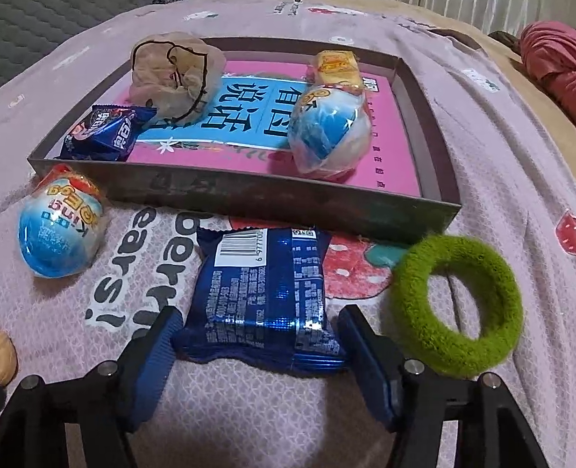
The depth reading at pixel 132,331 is 4 in.
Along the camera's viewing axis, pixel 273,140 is 8 in out.
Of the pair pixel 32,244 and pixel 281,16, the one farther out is pixel 281,16.
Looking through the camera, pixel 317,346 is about 4 in away.
